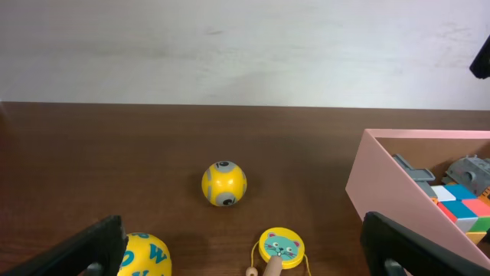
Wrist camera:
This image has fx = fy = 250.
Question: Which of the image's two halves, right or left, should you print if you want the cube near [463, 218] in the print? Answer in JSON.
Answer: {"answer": "right"}

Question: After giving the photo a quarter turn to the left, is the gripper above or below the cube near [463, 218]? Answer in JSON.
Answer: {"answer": "below"}

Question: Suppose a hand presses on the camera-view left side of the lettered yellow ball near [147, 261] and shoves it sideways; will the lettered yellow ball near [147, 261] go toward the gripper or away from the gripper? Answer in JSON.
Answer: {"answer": "toward the gripper"}

